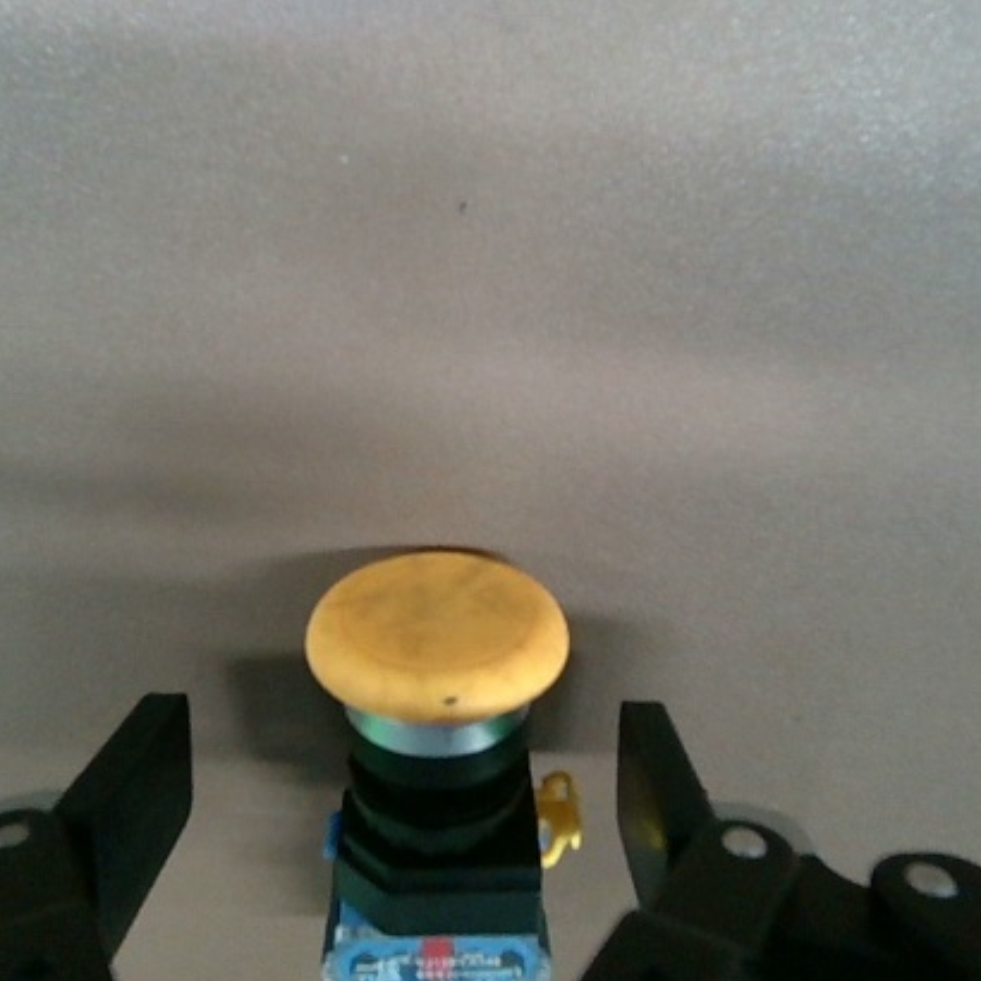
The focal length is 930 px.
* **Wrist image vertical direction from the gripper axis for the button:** up
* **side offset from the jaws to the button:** right by 0.3 inches
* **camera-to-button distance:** 5.1 inches
